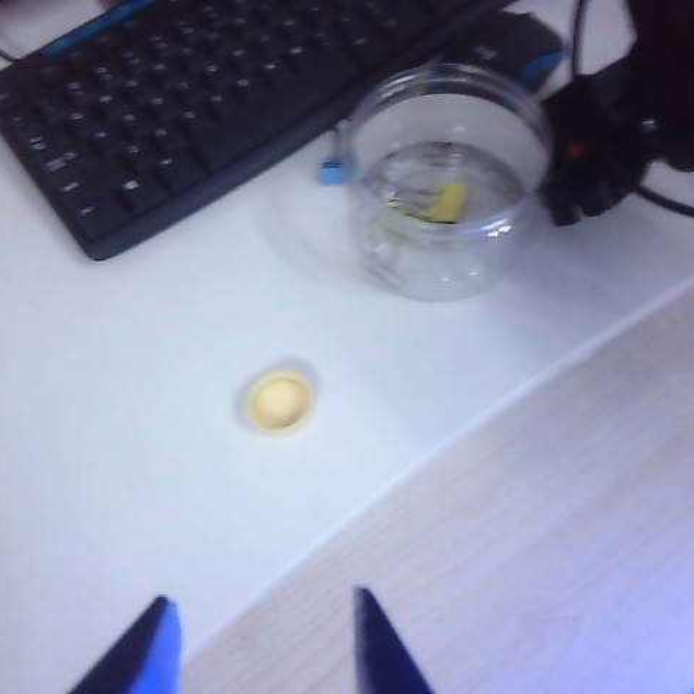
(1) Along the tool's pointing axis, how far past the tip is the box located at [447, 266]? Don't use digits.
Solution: Nine inches
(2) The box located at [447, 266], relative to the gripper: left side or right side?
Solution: Right
